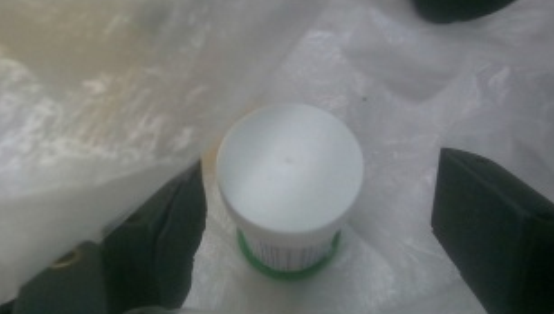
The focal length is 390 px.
The camera is separated from the small capped bottle at pixel <291, 183> by 10.7 cm.
The camera is separated from the spot at <433, 40> by 19.9 cm.
The camera is separated from the spot at <340, 157> by 11.1 cm.
The camera is separated from the spot at <289, 157> by 11.0 cm.
The camera is separated from the spot at <356, 246> by 14.5 cm.
The camera is separated from the spot at <166, 296> by 7.5 cm.
The z-distance from the camera to the spot at <147, 295> is 7.1 cm.
